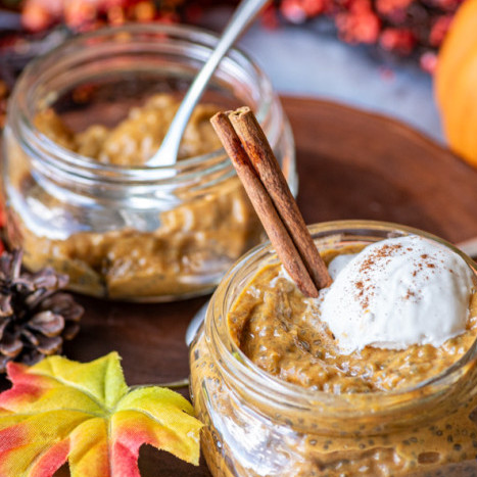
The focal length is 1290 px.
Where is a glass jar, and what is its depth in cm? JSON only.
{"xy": [355, 430], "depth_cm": 36.0}
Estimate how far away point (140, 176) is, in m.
0.452
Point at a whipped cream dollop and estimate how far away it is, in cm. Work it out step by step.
Position in the image: (396, 294)
Edges: (321, 308), (472, 282)
Span in pixels = sqrt((472 - 321)^2 + (308 - 282)^2) = 153 px
Real span ≈ 4.5 cm
Depth = focal length * real span / span in pixels = 1290 * 4.5 / 153 = 37.9 cm
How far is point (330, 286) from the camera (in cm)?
40.2
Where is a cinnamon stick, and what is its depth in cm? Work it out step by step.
Position in the image: (272, 197)
Edges: (229, 111), (317, 295)
Span in pixels = sqrt((317 - 229)^2 + (295 - 111)^2) = 204 px
Real span ≈ 6.3 cm
Depth = focal length * real span / span in pixels = 1290 * 6.3 / 204 = 39.8 cm
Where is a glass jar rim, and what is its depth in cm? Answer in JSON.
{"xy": [319, 397], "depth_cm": 35.8}
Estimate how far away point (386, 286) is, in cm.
37.9
